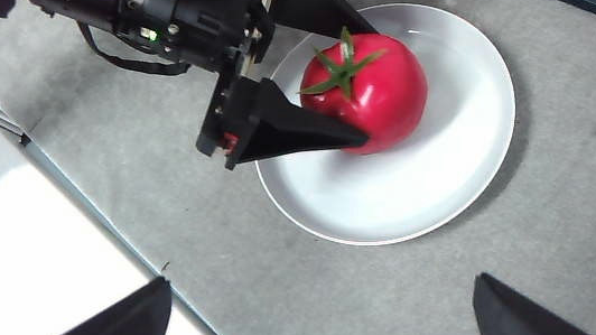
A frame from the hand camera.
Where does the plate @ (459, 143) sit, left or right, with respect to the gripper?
right
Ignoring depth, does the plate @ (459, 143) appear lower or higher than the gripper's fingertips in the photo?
higher
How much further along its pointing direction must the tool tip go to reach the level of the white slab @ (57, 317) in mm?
226
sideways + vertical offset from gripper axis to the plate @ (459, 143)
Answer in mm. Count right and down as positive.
92, 34
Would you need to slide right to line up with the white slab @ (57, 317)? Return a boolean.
false
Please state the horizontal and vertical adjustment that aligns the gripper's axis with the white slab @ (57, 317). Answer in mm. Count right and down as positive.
-209, 181
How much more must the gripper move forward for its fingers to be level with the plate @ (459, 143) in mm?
218
